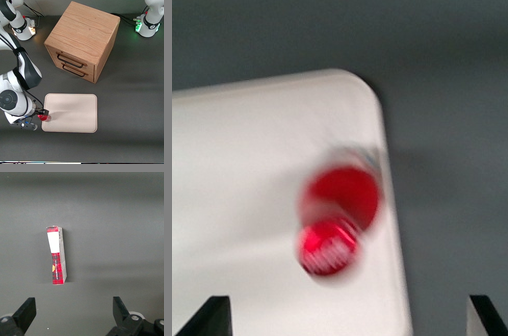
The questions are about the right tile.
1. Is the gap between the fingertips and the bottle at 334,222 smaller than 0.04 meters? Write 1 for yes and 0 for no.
0
